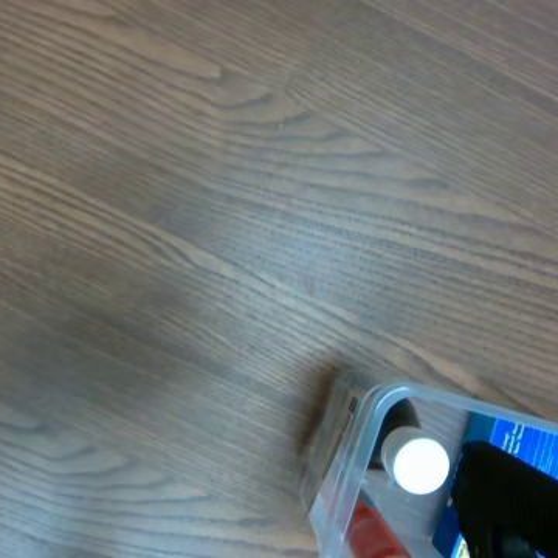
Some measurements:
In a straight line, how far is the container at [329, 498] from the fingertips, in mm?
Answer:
226 millimeters
